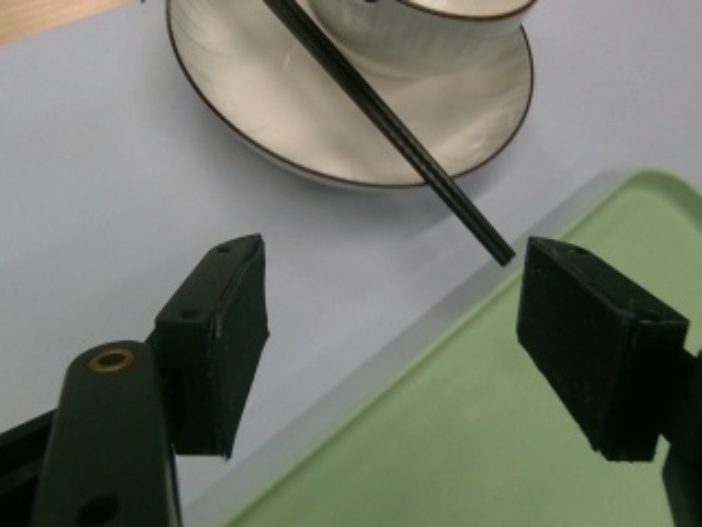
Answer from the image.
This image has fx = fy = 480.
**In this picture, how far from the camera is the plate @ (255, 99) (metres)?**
about 0.230 m

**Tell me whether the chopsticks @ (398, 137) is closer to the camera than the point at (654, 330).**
no

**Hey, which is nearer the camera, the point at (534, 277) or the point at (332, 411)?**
the point at (534, 277)

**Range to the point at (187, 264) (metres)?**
about 0.202 m

